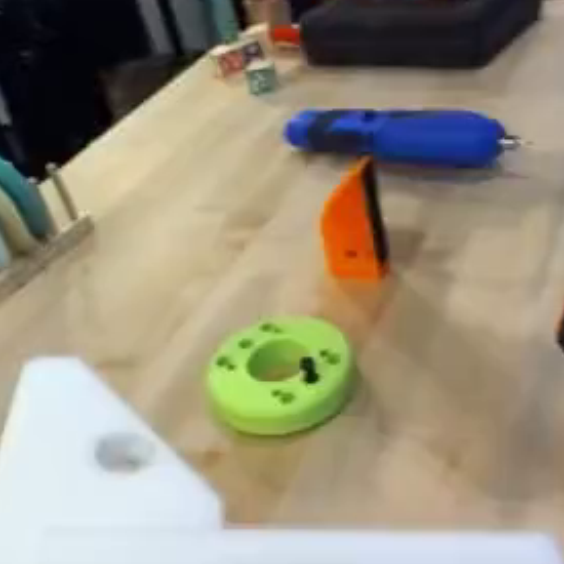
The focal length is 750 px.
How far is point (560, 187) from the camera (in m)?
0.554
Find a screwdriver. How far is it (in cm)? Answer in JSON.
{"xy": [460, 138], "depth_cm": 58.6}
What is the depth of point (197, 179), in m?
0.734
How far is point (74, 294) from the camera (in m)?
0.614
